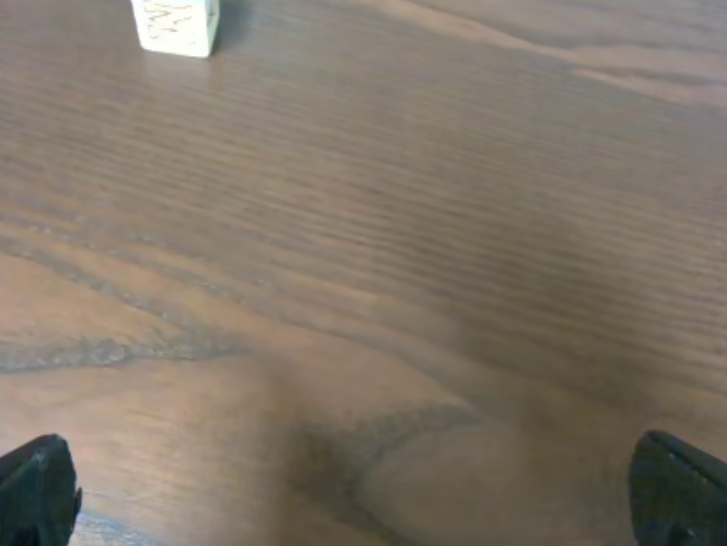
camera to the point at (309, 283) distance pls I'd say 8.1 in.
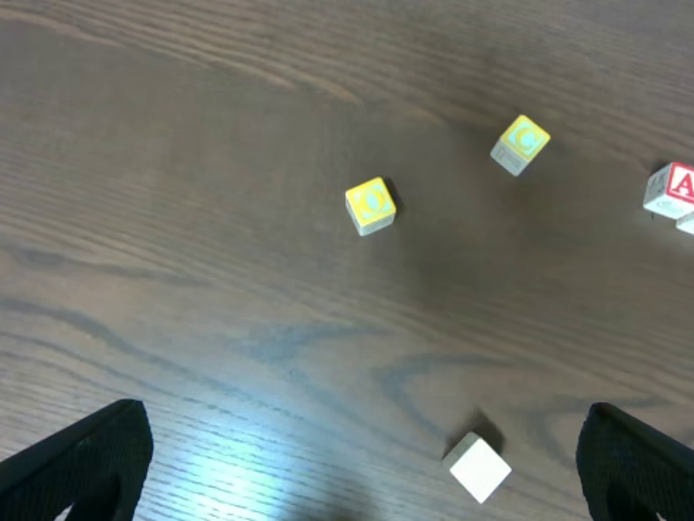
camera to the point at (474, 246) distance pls I'd say 14.6 in.
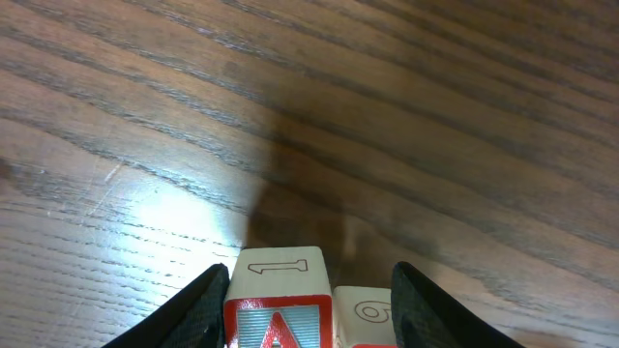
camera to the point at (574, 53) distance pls I'd say 4.1 in.
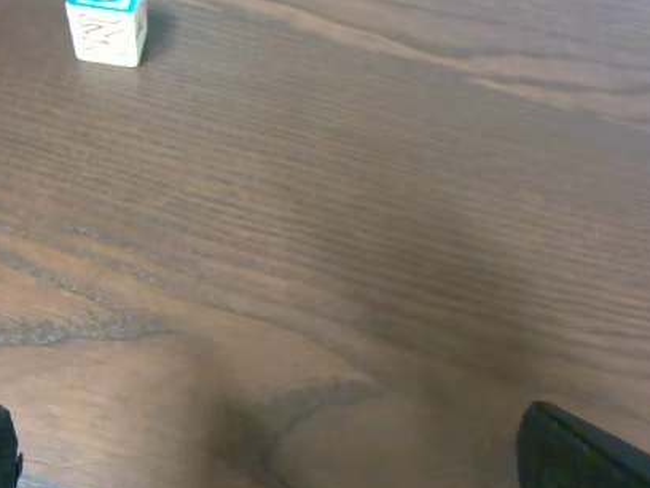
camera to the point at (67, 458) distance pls I'd say 6.1 in.
